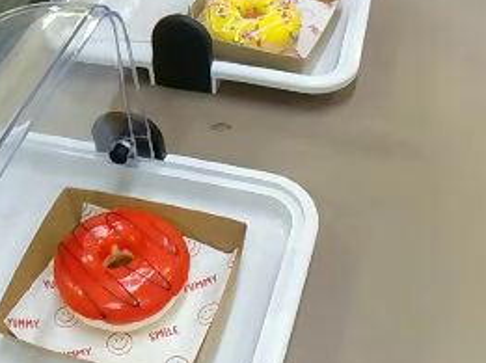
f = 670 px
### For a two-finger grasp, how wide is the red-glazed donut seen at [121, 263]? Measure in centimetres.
9.0 centimeters.

